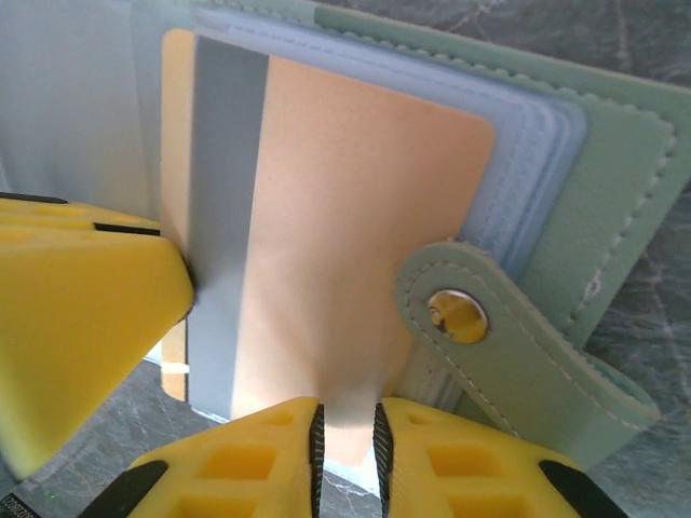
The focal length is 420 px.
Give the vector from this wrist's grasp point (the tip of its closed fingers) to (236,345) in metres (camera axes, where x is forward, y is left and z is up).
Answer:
(0.007, 0.027, 0.014)

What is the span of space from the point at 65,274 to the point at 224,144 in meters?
0.036

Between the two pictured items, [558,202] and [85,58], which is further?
[85,58]

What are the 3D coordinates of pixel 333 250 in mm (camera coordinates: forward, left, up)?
(78, 3, 1)

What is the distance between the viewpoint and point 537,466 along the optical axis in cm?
6.1

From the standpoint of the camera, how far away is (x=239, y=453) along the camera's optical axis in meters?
0.070

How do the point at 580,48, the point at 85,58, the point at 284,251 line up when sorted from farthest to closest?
the point at 85,58, the point at 284,251, the point at 580,48

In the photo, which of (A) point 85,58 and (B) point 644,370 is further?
(A) point 85,58

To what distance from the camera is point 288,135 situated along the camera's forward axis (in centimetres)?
7.3

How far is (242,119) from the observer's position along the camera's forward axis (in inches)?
3.03

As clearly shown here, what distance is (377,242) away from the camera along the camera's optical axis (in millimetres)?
74

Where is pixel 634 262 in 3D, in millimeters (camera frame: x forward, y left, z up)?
(63, -43, -1)

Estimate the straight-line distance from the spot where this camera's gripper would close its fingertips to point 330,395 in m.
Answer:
0.006

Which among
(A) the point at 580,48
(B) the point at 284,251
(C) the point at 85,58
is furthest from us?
(C) the point at 85,58

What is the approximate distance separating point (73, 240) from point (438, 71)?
65mm

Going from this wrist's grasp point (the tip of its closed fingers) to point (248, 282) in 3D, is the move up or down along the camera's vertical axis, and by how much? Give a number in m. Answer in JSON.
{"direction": "up", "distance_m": 0.029}

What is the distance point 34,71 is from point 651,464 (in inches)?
6.84

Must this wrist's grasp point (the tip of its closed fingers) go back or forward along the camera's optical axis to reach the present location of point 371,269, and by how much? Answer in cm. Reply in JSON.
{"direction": "back", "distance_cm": 1.7}

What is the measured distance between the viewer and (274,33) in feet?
0.233

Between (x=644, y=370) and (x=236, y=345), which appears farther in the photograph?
(x=236, y=345)

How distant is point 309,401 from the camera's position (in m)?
0.084

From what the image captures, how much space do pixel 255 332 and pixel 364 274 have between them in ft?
0.110

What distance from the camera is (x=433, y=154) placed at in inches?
2.54

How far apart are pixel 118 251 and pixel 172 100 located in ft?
0.107

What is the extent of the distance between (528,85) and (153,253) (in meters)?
0.073

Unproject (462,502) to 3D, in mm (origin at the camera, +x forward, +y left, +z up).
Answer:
(57, -15, -34)

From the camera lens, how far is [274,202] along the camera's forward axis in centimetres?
8.0
